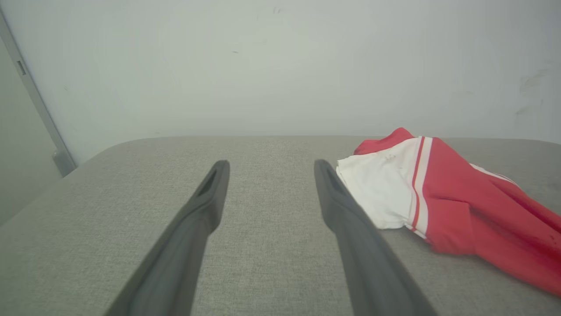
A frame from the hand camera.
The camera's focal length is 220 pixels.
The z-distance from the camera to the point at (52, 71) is 0.575m.
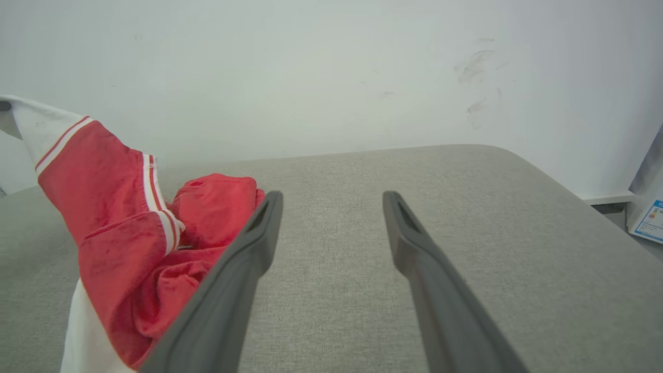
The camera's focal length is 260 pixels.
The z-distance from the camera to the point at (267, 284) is 0.234m.
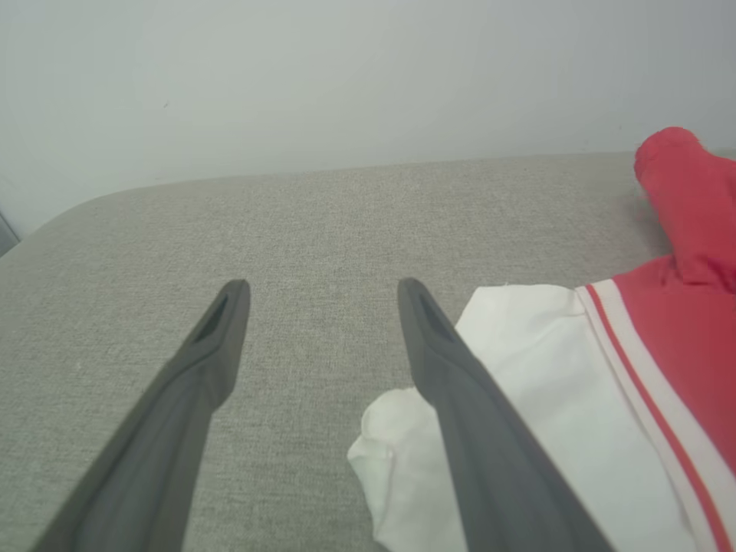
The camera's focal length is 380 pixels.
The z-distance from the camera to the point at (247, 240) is 0.274m.
